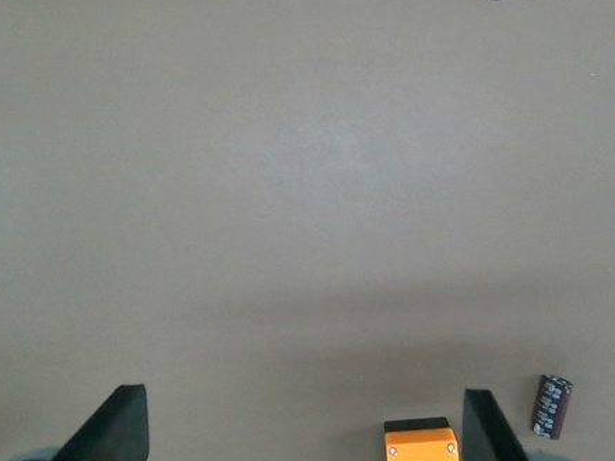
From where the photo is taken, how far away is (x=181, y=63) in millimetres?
614

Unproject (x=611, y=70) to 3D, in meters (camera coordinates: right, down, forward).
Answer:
(0.334, -0.176, 0.563)

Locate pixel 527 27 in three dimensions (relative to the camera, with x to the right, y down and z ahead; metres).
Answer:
(0.243, -0.225, 0.570)

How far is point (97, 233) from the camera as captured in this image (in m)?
0.634

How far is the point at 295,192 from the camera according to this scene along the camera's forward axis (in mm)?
607

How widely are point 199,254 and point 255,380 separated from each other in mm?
155

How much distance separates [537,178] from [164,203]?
0.418 m

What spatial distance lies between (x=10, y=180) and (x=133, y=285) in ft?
0.616

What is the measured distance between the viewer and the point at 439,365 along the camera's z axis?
59.9 cm

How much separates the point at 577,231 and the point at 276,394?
382 millimetres

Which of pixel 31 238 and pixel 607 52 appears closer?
pixel 607 52

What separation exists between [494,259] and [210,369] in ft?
1.120

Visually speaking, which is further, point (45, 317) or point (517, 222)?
point (45, 317)

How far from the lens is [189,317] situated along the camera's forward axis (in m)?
0.627

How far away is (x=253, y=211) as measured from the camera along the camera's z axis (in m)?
0.613

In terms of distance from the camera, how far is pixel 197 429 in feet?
2.075

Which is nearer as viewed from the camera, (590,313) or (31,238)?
(590,313)

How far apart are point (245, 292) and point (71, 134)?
0.268 m

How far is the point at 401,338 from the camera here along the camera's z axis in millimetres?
602

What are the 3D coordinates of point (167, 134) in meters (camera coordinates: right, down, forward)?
(-0.158, -0.109, 0.619)

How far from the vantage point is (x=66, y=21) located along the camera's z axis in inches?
24.63
